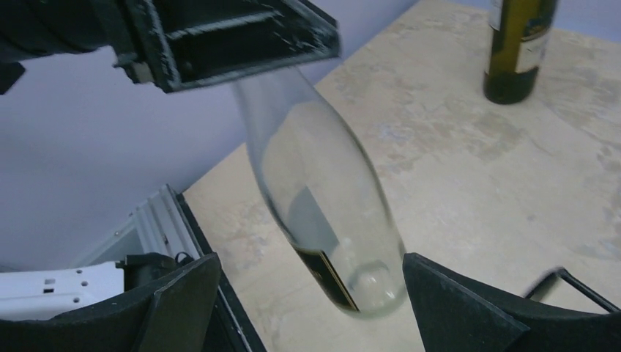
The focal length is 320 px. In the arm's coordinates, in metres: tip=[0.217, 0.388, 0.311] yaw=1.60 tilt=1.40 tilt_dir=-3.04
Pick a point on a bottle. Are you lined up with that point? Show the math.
Bottle: pixel (521, 17)
Spot straight below the gripper: below the picture
Gap right in the picture ≈ 0.225 m
Gap up in the picture ≈ 0.330 m
Picture right, in the arm's axes = (cos(yaw), sin(yaw)) = (cos(1.60), sin(1.60)) = (-0.029, 1.000)
Picture up, in the arm's axes = (-sin(yaw), cos(yaw)) = (-1.000, -0.029)
Move = gap right × picture right + gap up × picture up = 0.225 × (-0.029, 1.000) + 0.330 × (-1.000, -0.029) = (-0.337, 0.215) m
Goal = tip + move = (0.217, 0.388) + (-0.337, 0.215) = (-0.120, 0.603) m
Length of the move = √((-0.337)² + 0.215²) = 0.400 m
Lined up (within 0.02 m)? 0.400 ≥ 0.02, so no
